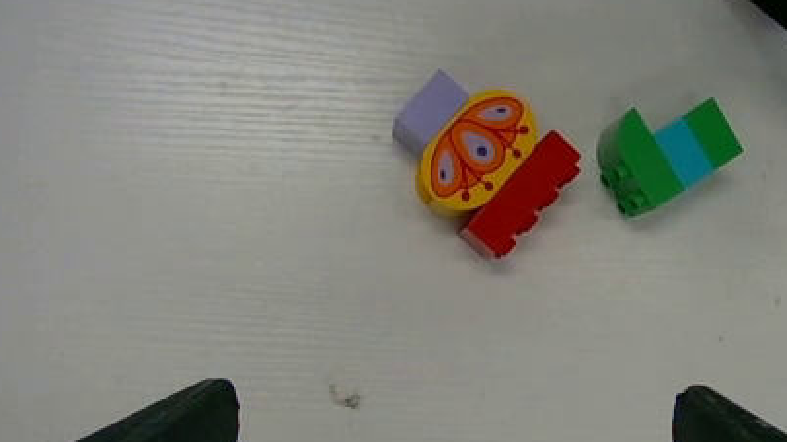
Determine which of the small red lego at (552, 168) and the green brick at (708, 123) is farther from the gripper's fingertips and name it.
the green brick

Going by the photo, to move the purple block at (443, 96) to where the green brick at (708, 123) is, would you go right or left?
right

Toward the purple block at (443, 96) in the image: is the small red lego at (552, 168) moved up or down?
up

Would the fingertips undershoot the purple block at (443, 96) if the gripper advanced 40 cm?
nope

